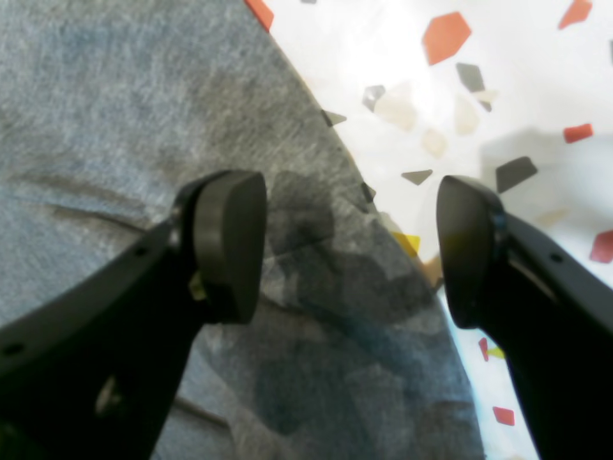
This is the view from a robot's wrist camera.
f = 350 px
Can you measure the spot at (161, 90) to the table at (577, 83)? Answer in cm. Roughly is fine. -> 13
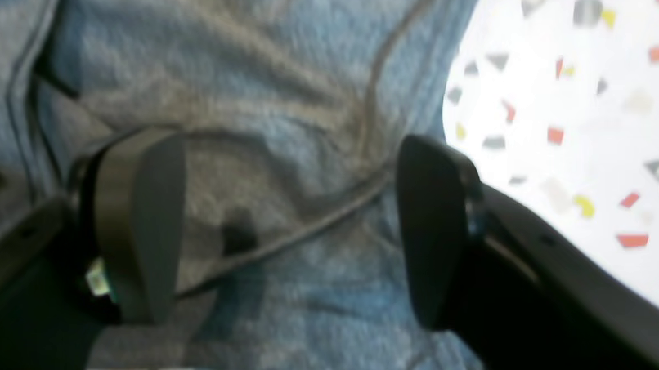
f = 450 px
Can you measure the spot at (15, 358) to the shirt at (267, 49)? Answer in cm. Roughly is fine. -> 17
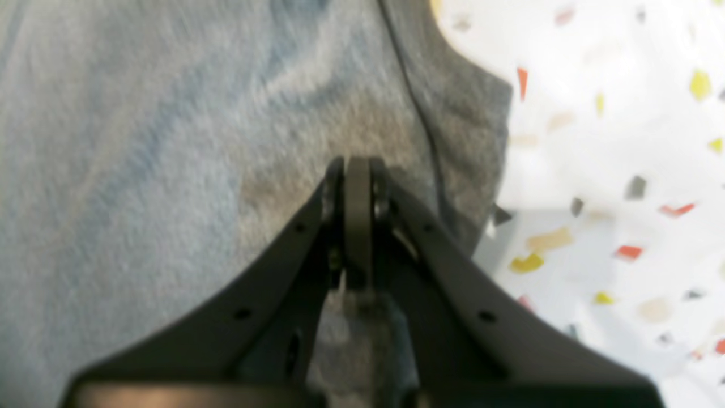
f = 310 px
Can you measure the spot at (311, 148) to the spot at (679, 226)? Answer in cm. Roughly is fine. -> 15
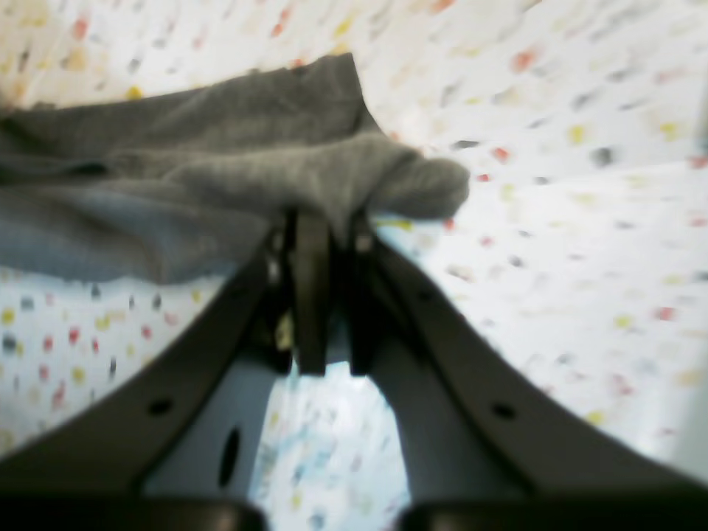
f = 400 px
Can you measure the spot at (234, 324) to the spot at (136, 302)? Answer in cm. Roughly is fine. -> 28
